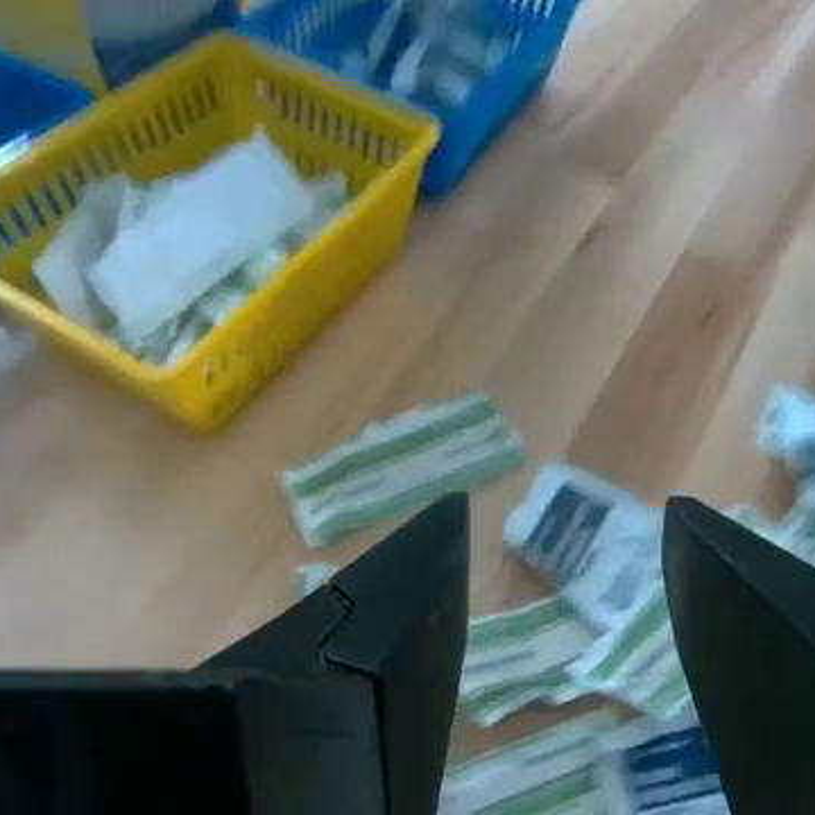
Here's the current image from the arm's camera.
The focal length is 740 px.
[INFO] gripper tip distance to the green-striped strip at pixel (474, 410) (cm): 17.1
[INFO] lateral correction for the yellow bin at pixel (227, 87) (cm): 13.3 left
[INFO] fingertips → the green-and-white strip packet at pixel (440, 449) (cm): 16.4
[INFO] the yellow bin at pixel (227, 87) depth (from camera) (cm): 31.6
[INFO] the yellow bin at pixel (227, 87) vertical displacement from TCP boresight, wrist camera (cm): 8.1 up
